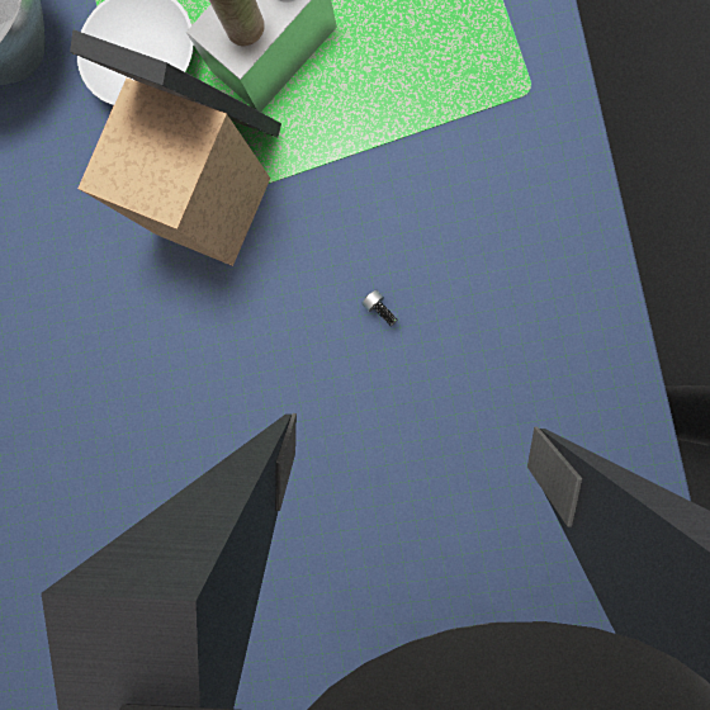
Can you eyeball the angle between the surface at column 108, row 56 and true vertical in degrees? 70
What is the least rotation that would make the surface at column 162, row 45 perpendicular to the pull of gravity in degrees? 0
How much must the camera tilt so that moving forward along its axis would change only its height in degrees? 8
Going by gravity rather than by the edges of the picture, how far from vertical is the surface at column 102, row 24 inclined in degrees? 41
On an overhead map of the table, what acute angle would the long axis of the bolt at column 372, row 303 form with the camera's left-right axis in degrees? 47
